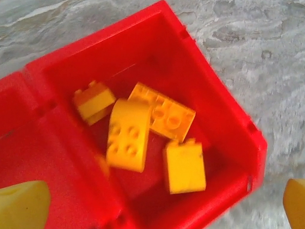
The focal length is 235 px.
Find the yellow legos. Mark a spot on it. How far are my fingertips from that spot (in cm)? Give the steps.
Where the fingertips would meet: at (165, 193), depth ≈ 9.3 cm
Yellow legos: at (141, 135), depth ≈ 19.8 cm
Forward = object depth - fingertip depth = 19.8 - 9.3 = 10.5 cm
Right of the fingertips ≈ -1.8 cm
Down from the fingertips ≈ -1.0 cm
Distance = √(forward² + right² + down²) = √(10.5² + (-1.8)² + (-1.0)²) = 10.7 cm
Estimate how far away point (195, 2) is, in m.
0.283
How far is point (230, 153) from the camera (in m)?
0.214
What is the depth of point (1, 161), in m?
0.214
